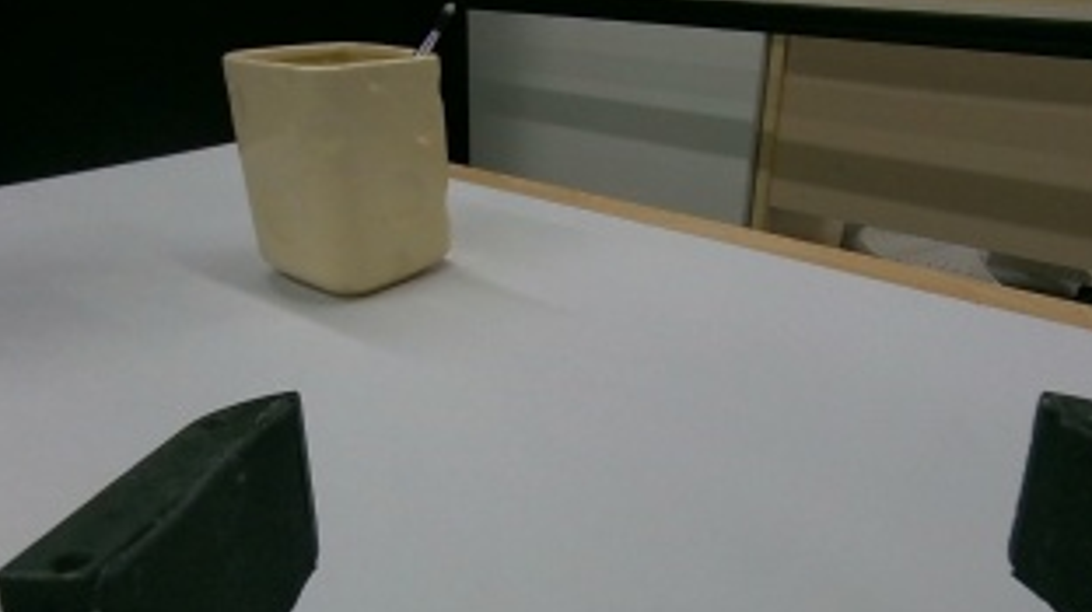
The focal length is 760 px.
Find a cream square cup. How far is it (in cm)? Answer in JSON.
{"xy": [334, 103], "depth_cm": 33.1}
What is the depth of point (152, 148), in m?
1.092
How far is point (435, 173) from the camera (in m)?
0.385
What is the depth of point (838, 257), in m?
0.498
